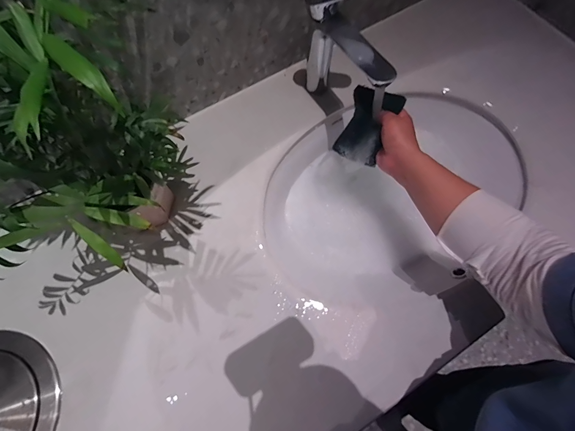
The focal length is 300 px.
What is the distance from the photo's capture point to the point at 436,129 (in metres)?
0.713

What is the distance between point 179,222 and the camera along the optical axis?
0.526 metres

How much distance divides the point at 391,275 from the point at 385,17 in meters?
0.561

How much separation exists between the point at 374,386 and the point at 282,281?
0.665 ft

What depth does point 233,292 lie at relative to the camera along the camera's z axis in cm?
48.2

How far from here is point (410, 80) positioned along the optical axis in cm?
65.1

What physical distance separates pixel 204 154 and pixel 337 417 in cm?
48.1

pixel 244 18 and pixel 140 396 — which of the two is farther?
pixel 244 18

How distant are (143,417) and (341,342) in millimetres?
307

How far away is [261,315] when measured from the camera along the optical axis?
470mm

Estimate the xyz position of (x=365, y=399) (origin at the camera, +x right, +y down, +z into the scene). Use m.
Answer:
(0.111, 0.263, 0.430)

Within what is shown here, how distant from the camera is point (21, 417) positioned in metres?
0.448

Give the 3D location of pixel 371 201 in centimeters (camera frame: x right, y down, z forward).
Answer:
(17.5, -2.9, 62.9)

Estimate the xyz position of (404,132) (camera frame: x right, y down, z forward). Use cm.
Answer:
(17.7, -12.6, 45.5)

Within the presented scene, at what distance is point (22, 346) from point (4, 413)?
9.1 cm

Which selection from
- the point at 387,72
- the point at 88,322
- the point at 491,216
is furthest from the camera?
the point at 88,322

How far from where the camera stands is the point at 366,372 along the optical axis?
1.442ft

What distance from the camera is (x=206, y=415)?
1.414 feet

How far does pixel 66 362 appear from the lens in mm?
458

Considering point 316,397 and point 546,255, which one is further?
point 316,397

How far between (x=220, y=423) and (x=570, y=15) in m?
1.033

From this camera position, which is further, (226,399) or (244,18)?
(244,18)

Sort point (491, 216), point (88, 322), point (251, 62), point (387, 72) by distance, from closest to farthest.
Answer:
point (491, 216) → point (387, 72) → point (88, 322) → point (251, 62)
